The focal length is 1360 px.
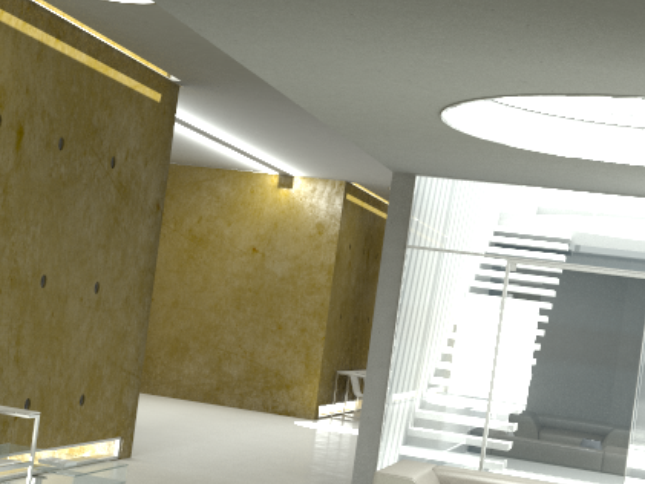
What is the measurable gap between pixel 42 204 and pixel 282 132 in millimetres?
5148

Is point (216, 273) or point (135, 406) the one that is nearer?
point (135, 406)

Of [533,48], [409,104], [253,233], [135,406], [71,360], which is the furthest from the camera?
[253,233]

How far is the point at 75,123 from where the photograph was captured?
9923 mm

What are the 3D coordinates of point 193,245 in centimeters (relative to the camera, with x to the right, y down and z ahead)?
(-182, 5, 1909)

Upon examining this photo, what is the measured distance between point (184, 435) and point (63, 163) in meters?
5.16

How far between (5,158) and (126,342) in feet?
9.49

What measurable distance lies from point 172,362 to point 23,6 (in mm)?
10611

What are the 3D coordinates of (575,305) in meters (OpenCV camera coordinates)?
(1.96, 0.50, 10.77)

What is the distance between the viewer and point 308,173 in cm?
1837

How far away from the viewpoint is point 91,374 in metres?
10.7

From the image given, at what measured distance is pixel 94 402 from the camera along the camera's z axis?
1084cm

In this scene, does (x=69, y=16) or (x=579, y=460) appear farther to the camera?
(x=579, y=460)

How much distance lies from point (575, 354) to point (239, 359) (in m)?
8.67

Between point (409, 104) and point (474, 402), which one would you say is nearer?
point (409, 104)

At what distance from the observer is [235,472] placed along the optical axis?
11766 millimetres

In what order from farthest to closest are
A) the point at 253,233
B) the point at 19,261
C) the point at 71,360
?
the point at 253,233
the point at 71,360
the point at 19,261

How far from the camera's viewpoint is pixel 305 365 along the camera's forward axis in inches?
731

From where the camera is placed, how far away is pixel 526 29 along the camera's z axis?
547 cm

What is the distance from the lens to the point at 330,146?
49.3 feet

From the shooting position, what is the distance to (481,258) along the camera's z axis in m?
11.0

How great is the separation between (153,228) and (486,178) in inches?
114

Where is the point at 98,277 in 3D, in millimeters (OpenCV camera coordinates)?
(-1770, 283, 10655)
